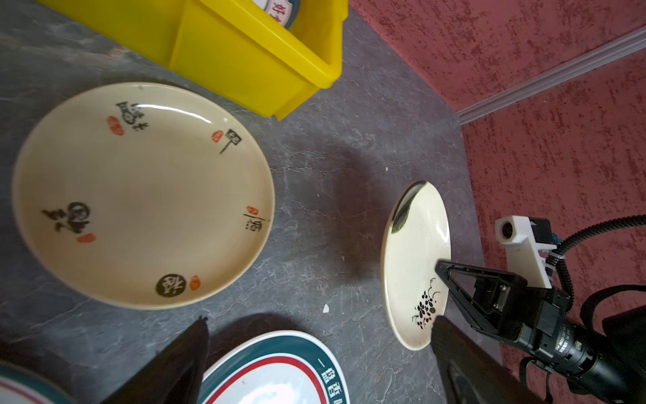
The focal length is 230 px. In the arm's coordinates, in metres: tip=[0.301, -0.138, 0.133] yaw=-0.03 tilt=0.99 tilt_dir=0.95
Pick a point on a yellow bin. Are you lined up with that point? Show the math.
Yellow bin: at (218, 41)
Spot straight below the gripper: (219, 305)
Gap right in the picture ≈ -0.042 m
Gap up in the picture ≈ 0.168 m
Picture right, in the arm's axes = (cos(yaw), sin(yaw)) = (cos(-0.03), sin(-0.03)) = (1.000, -0.030)
Picture up, in the arm's axes = (-sin(yaw), cos(yaw)) = (0.030, 1.000)
Move = gap right * picture right + gap up * picture up = -0.042 * (1.000, -0.030) + 0.168 * (0.030, 1.000) = (-0.037, 0.169) m
New position = tip + move = (0.301, -0.138) + (-0.037, 0.169) = (0.264, 0.031) m
Length of the move = sqrt((-0.037)^2 + 0.169^2) = 0.173 m
Lined up (within 0.02 m)? 0.173 >= 0.02, so no
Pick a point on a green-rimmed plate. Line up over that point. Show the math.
Green-rimmed plate: at (281, 368)
Spot straight below the gripper: (219, 305)
Gap right in the picture ≈ 0.058 m
Gap up in the picture ≈ -0.051 m
Picture right, in the arm's axes = (cos(yaw), sin(yaw)) = (cos(-0.03), sin(-0.03)) = (1.000, -0.030)
Picture up, in the arm's axes = (-sin(yaw), cos(yaw)) = (0.030, 1.000)
Move = gap right * picture right + gap up * picture up = 0.058 * (1.000, -0.030) + (-0.051) * (0.030, 1.000) = (0.056, -0.053) m
New position = tip + move = (0.301, -0.138) + (0.056, -0.053) = (0.357, -0.191) m
Length of the move = sqrt(0.056^2 + (-0.053)^2) = 0.077 m
Lined up before the move (within 0.02 m)? 0.077 >= 0.02, so no
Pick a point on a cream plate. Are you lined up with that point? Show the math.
Cream plate: at (144, 186)
Spot straight below the gripper: (219, 305)
Gap right in the picture ≈ -0.063 m
Gap up in the picture ≈ 0.080 m
Picture right, in the arm's axes = (cos(yaw), sin(yaw)) = (cos(-0.03), sin(-0.03)) = (1.000, -0.030)
Picture up, in the arm's axes = (-sin(yaw), cos(yaw)) = (0.030, 1.000)
Move = gap right * picture right + gap up * picture up = -0.063 * (1.000, -0.030) + 0.080 * (0.030, 1.000) = (-0.061, 0.082) m
New position = tip + move = (0.301, -0.138) + (-0.061, 0.082) = (0.240, -0.056) m
Length of the move = sqrt((-0.061)^2 + 0.082^2) = 0.102 m
Lined up (within 0.02 m)? 0.102 >= 0.02, so no
